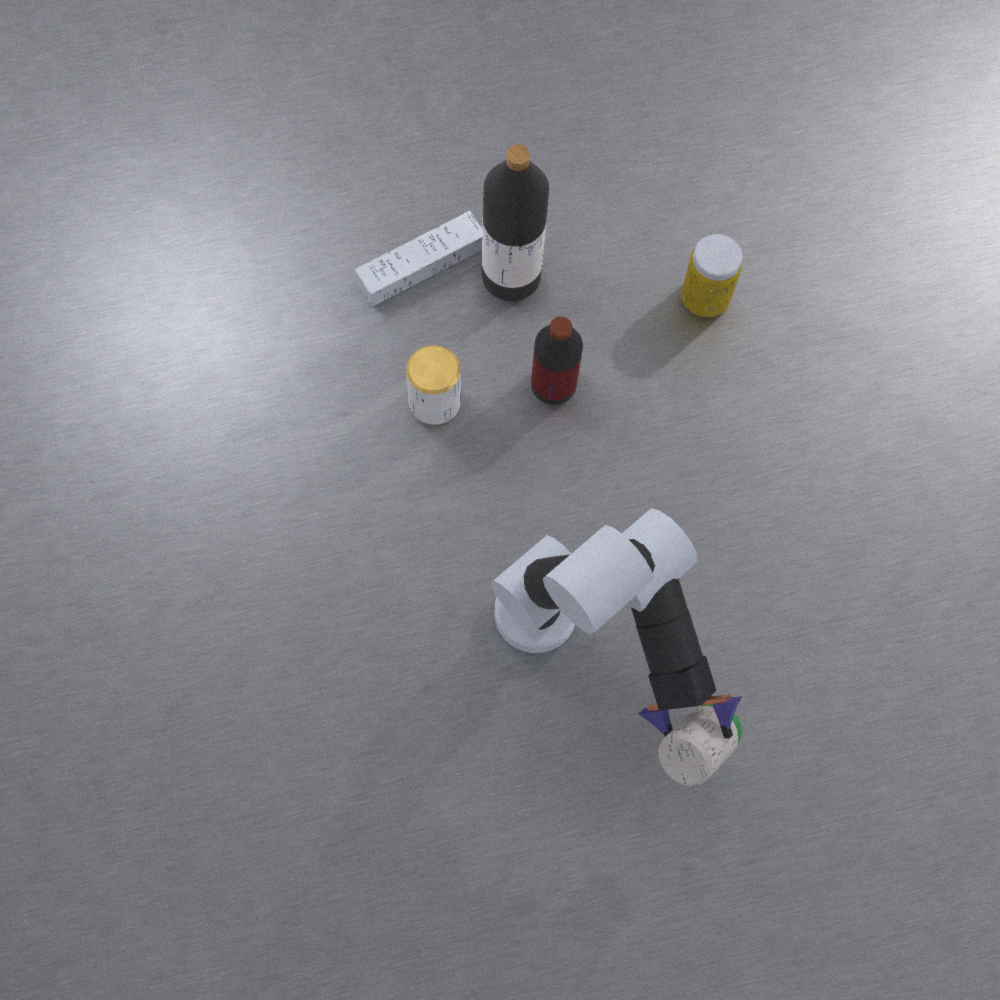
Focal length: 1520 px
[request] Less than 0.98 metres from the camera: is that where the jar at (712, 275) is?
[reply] nope
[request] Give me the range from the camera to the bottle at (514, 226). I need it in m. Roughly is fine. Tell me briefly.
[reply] 2.0 metres.
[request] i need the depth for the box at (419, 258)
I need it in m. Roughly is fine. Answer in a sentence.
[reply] Its depth is about 2.2 metres.
